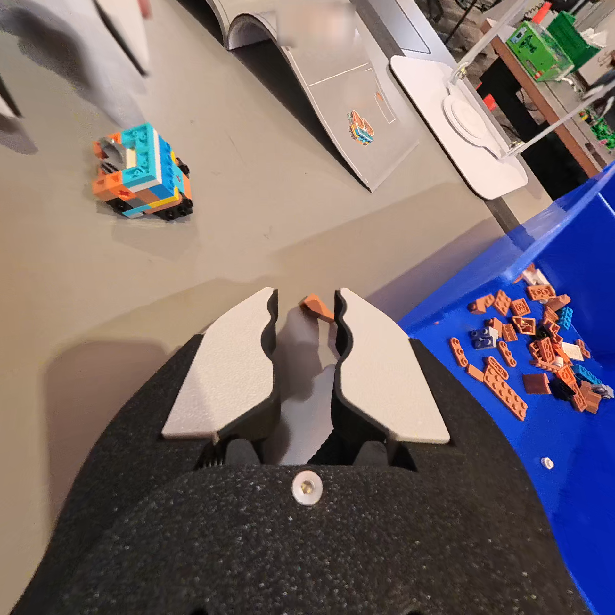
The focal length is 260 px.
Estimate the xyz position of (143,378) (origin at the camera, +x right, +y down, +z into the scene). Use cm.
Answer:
(-7.9, 3.4, 12.5)

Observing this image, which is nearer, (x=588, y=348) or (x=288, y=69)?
(x=288, y=69)

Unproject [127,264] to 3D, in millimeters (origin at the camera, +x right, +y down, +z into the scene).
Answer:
(-96, -23, 138)

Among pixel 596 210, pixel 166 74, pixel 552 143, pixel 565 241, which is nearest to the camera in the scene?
pixel 166 74

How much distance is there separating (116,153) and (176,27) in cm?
16.6

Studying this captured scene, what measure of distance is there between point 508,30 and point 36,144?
1.956 meters

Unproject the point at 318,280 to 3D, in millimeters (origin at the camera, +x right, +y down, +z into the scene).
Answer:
(8, -19, 183)

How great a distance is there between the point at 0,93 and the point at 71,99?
0.184ft

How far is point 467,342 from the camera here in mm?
219

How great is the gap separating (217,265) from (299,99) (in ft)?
0.631

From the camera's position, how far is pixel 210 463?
0.063 meters

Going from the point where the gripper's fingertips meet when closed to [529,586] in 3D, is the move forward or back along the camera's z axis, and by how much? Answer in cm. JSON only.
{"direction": "back", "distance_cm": 10.5}

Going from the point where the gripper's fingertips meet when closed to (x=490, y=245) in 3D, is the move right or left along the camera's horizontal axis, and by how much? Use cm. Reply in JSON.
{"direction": "right", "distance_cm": 20.5}

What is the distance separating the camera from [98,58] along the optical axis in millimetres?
170

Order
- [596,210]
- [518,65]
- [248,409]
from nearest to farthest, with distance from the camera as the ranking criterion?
[248,409] < [596,210] < [518,65]

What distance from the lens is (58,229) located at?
0.427ft

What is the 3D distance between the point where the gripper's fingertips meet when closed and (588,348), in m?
0.354

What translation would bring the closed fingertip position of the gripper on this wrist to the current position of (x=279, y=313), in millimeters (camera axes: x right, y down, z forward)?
(-17, 12, 19)

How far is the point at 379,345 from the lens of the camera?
9.1cm

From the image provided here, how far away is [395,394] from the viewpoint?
7.4 centimetres

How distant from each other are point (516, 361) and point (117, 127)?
14.04 inches

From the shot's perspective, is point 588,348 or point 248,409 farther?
point 588,348

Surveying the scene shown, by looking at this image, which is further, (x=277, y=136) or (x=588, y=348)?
(x=588, y=348)

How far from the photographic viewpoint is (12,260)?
11.9 cm

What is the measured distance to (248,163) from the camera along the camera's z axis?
192mm

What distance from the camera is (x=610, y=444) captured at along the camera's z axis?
0.715 ft

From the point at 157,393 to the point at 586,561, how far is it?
0.262m
